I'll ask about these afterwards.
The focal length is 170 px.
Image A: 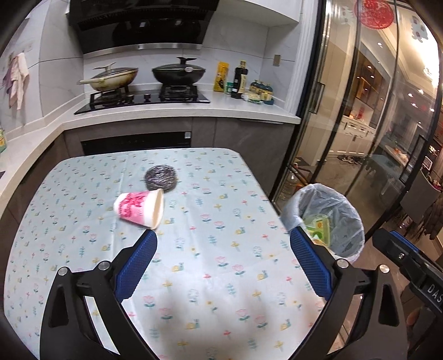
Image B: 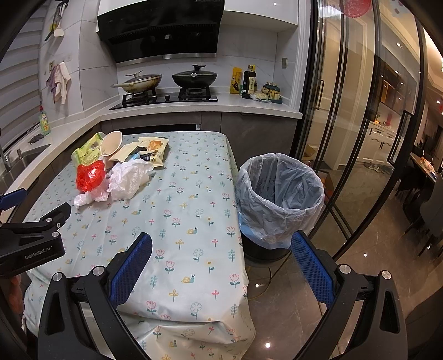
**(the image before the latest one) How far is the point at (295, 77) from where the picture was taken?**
85.0cm

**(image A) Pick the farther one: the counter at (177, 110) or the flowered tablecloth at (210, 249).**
the counter

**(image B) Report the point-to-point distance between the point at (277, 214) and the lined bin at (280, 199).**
27.0cm

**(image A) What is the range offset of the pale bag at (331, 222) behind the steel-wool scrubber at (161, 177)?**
11.4cm

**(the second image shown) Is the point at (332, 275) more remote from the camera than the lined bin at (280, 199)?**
no

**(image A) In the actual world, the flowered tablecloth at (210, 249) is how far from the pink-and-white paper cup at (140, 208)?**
14.2cm

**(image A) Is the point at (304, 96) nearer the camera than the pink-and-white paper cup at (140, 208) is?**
no

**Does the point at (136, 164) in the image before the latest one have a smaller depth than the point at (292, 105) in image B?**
yes

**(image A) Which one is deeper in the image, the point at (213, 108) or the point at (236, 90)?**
the point at (236, 90)

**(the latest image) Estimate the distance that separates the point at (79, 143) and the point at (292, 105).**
135.2cm

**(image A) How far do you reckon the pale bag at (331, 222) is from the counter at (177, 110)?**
75.5cm

